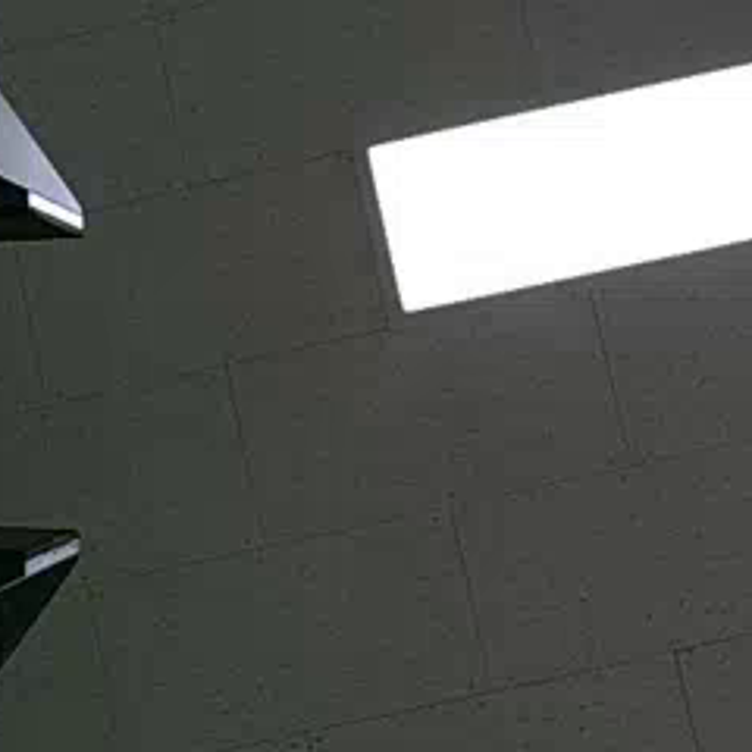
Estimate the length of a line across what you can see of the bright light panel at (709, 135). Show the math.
Physical size: about 27.8 cm
Edges: (697, 77), (733, 242)
Size in pixels = sqrt((733 - 697)^2 + (242 - 77)^2) = 169 px
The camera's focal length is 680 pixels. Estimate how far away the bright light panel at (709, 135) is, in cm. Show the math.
Distance from the camera = focal length * physical size / size in pixels = 680 * 27.8 / 169 = 111.9 cm
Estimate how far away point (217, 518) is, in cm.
107.1
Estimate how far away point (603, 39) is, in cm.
109.6
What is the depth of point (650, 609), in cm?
105.3
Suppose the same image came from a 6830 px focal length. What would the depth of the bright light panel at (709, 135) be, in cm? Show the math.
Distance from the camera = focal length * physical size / size in pixels = 6830 * 27.8 / 169 = 1123.5 cm
